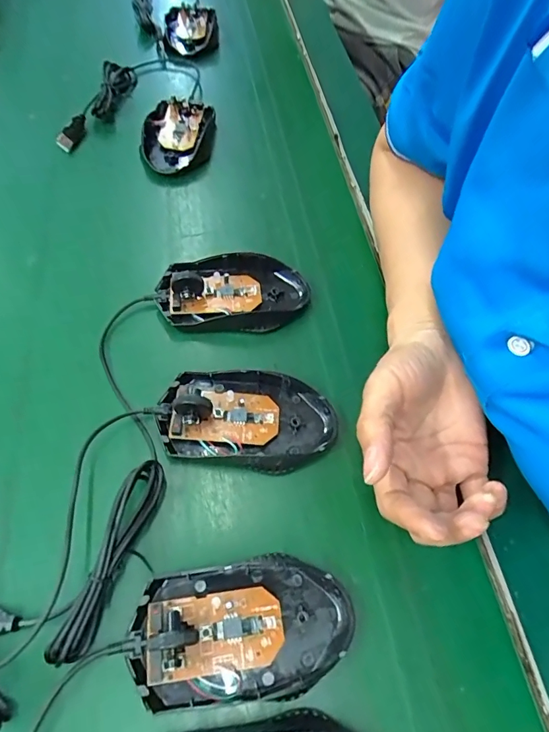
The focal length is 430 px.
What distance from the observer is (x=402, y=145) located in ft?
1.07

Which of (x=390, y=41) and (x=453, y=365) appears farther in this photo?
(x=390, y=41)

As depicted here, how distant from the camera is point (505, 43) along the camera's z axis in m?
0.20

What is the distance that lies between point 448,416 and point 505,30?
19.9 cm

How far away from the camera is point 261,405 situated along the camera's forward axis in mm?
292

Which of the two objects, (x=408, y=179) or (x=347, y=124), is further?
(x=347, y=124)

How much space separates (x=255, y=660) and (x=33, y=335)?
2.002ft

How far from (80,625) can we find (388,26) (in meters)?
1.05

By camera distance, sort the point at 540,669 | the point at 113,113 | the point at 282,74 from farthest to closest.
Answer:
the point at 282,74 > the point at 113,113 > the point at 540,669

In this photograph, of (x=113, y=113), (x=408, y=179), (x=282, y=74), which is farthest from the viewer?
(x=282, y=74)

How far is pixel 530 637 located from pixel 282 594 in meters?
0.14

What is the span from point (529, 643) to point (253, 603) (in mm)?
154

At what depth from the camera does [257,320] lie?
32.1 centimetres

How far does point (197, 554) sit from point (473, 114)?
0.29 metres

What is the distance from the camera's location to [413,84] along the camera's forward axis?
284 millimetres

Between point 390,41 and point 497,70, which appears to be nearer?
point 497,70

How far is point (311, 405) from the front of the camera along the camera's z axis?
301 millimetres

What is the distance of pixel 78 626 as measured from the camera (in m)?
0.22

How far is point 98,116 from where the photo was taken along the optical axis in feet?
1.45

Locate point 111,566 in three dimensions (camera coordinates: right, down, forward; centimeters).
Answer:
(-8.7, 10.7, 23.0)

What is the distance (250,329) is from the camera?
1.063 ft

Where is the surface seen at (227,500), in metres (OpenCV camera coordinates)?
(-0.030, 0.086, 0.276)

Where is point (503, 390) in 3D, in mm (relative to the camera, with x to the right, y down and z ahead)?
(116, 12, 220)
